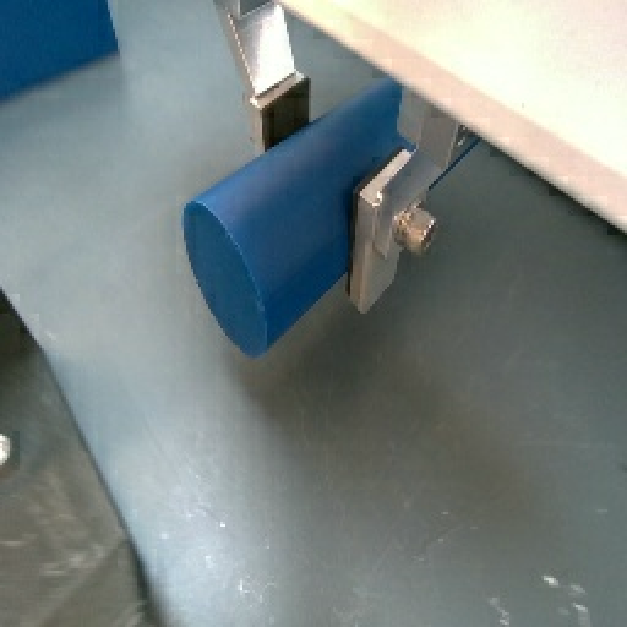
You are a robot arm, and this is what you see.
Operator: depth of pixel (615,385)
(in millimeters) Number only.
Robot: 163
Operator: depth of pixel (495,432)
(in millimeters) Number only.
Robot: 150
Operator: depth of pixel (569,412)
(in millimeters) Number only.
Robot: 156
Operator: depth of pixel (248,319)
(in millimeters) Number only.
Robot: 111
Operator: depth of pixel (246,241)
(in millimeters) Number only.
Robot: 100
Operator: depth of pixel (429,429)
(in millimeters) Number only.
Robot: 149
